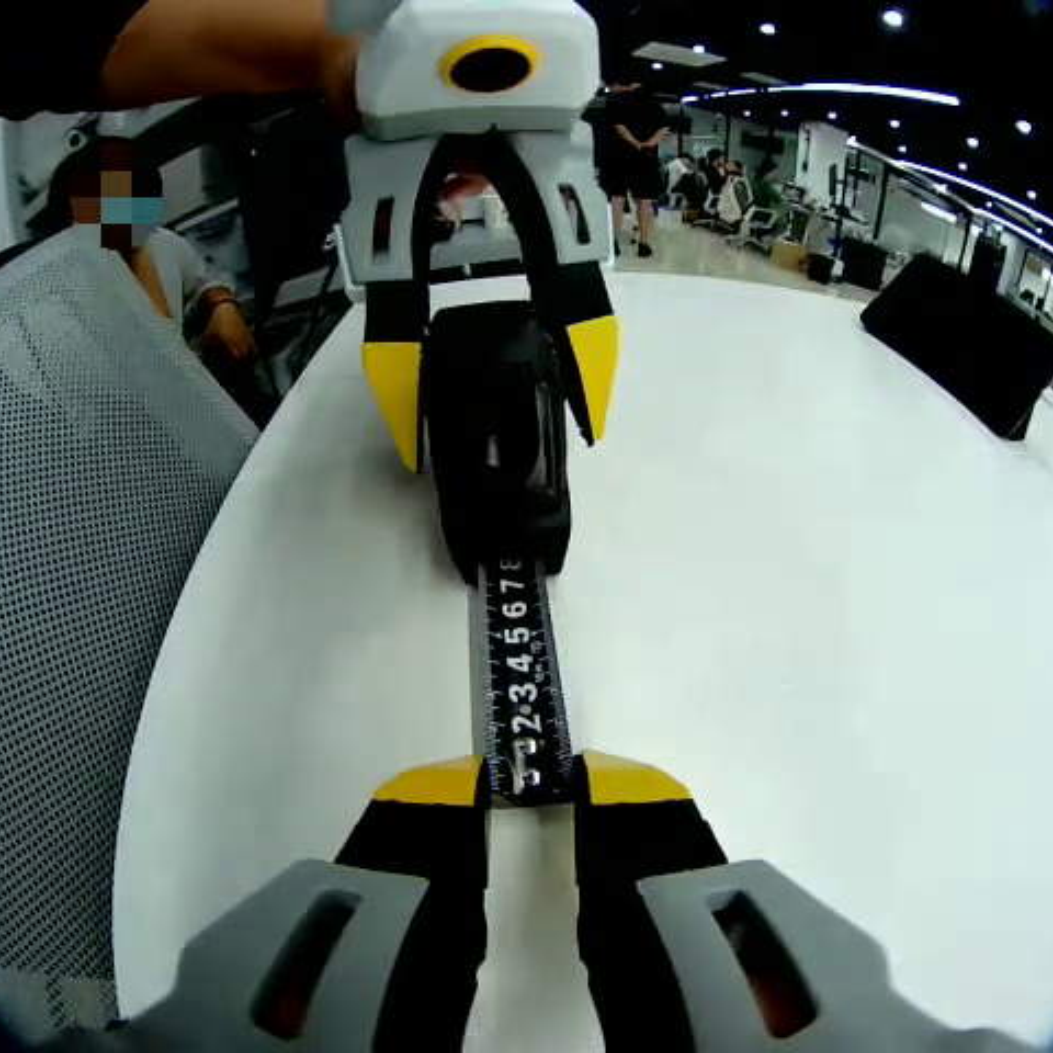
I'm wondering whether the tape measure at (523, 692) is less wide than 1 centimeter.
No
